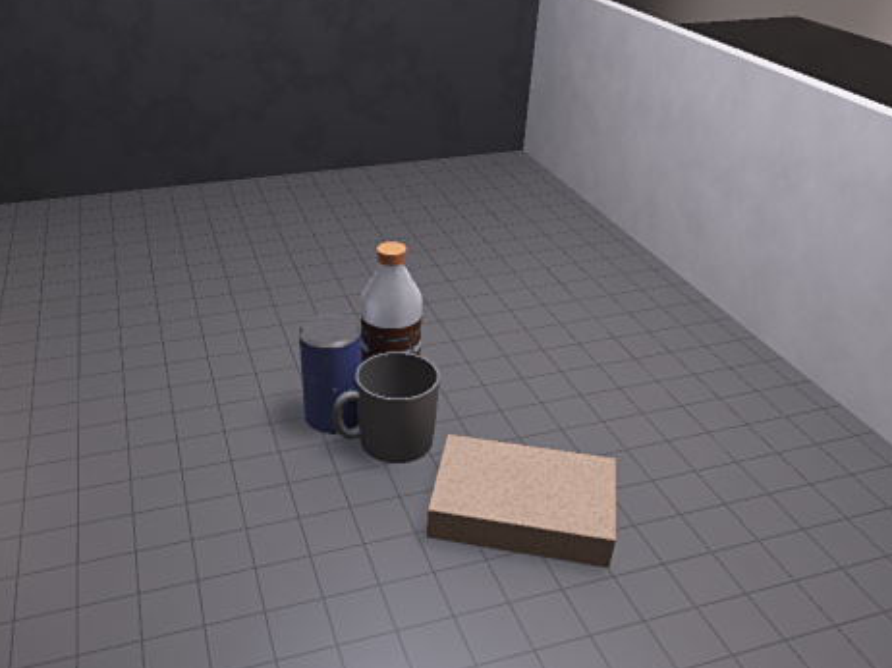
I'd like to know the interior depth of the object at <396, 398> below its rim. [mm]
84 millimeters
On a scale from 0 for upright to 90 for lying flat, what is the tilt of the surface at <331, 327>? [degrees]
90 degrees
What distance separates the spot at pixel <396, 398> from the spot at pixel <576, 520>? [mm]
211 millimeters
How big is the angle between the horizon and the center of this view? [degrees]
32 degrees
